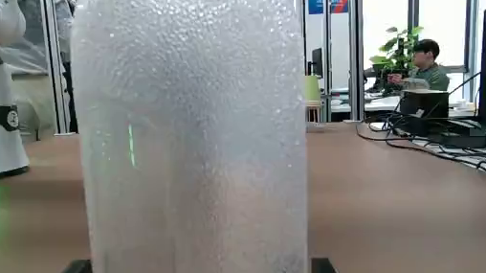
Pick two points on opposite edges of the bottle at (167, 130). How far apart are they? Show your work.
Physical size: about 8.1 cm
Edge pixels: (80, 132), (305, 127)
Size in the image = sqrt((305 - 80)^2 + (132 - 127)^2) = 225 px
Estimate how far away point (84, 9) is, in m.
0.120
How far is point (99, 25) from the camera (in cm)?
11.6
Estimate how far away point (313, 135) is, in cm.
113.8
